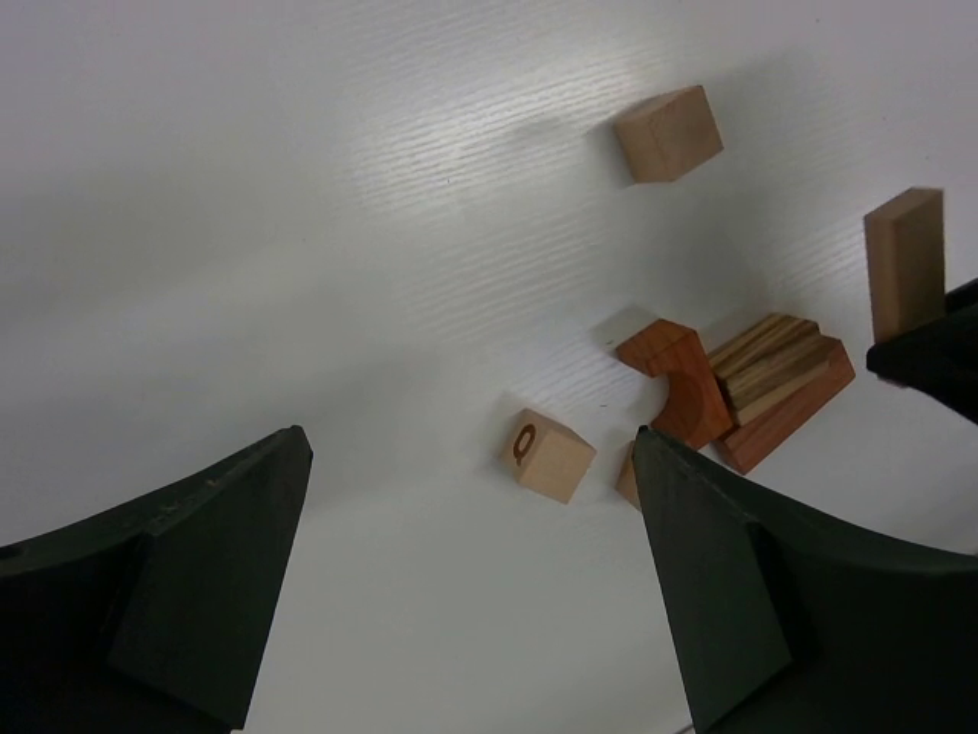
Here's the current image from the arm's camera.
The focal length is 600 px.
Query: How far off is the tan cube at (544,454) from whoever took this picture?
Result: Around 272 mm.
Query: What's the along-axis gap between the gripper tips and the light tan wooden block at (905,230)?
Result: 122 mm or so.
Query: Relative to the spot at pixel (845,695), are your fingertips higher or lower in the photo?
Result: In the photo, the fingertips appear higher than the spot at pixel (845,695).
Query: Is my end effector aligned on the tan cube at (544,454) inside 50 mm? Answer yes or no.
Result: No
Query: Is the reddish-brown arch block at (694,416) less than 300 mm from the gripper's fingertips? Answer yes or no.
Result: Yes
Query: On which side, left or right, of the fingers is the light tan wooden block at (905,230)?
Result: From what I can see, right.
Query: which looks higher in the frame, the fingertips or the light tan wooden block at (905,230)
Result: The light tan wooden block at (905,230) is higher in the frame.
